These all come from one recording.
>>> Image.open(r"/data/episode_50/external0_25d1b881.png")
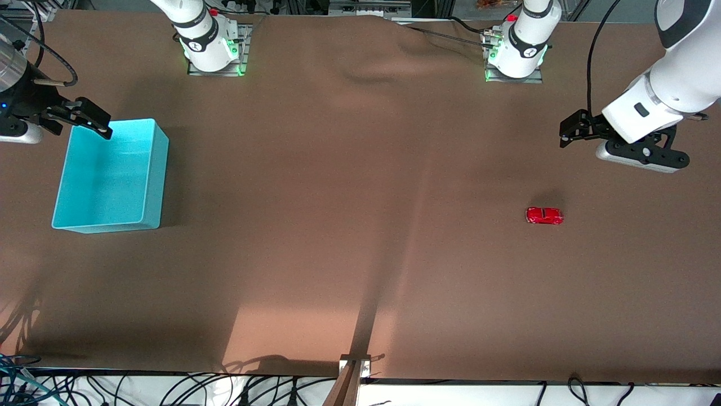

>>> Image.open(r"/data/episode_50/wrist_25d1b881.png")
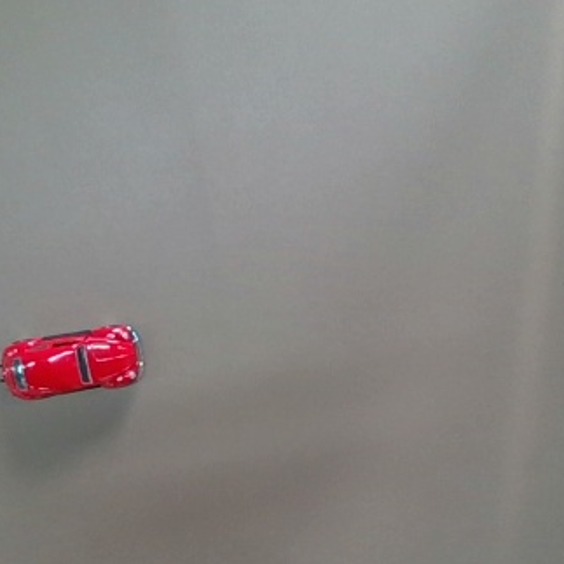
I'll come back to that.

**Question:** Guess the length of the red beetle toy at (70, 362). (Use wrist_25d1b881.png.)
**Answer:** 4.2 inches

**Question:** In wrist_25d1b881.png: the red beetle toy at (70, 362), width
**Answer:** 1.7 inches

